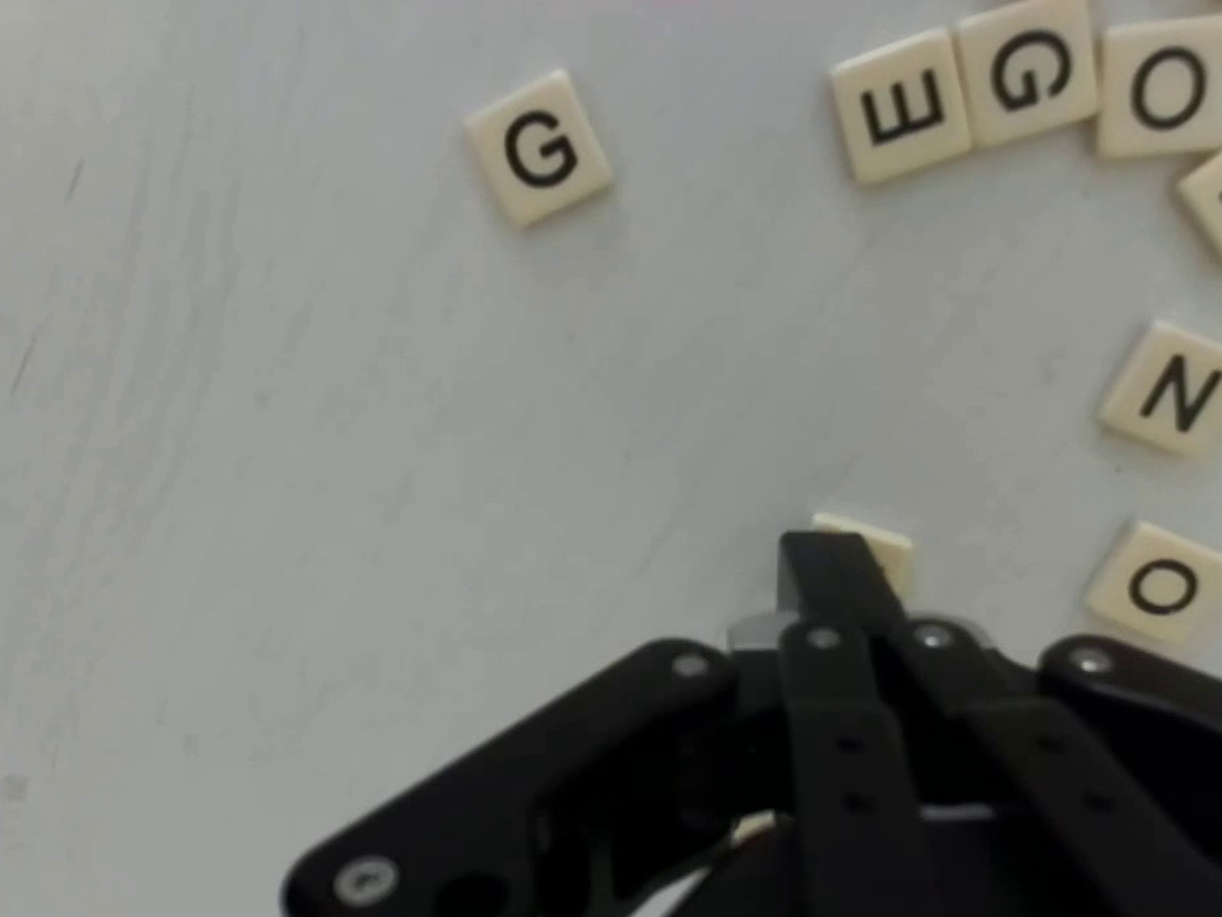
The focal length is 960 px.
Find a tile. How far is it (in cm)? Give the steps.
Location: (531, 132)
Opposite edges: (512, 94), (564, 207)
Span in the image = √((564 - 512)² + (207 - 94)²) = 124 px
True span ≈ 1.9 cm
Distance = focal length × true span / span in the image = 960 × 1.9 / 124 = 14.7 cm
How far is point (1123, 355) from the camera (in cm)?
16.2
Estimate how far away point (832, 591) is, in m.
0.144
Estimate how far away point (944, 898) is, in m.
0.080
